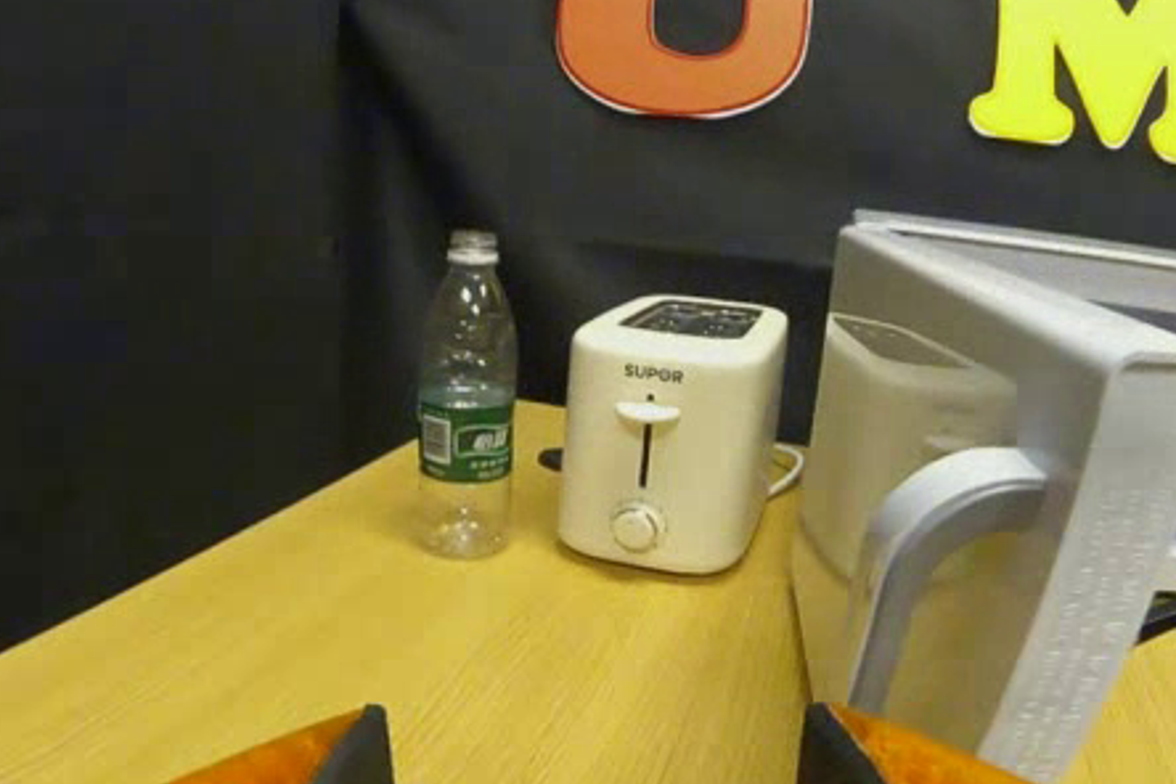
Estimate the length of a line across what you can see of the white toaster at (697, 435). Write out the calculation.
True size ≈ 12.2 cm
Opposite edges: (567, 422), (773, 444)
Size in pixels = √((773 − 567)² + (444 − 422)²) = 207 px
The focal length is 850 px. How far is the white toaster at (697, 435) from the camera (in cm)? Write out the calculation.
Depth = focal length × true size ÷ size in pixels = 850 × 12.2 ÷ 207 = 50.1 cm
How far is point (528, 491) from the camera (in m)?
0.620
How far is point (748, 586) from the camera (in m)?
0.502
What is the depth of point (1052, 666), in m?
0.156
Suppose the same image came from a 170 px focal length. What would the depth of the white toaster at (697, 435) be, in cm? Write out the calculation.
Depth = focal length × true size ÷ size in pixels = 170 × 12.2 ÷ 207 = 10.0 cm
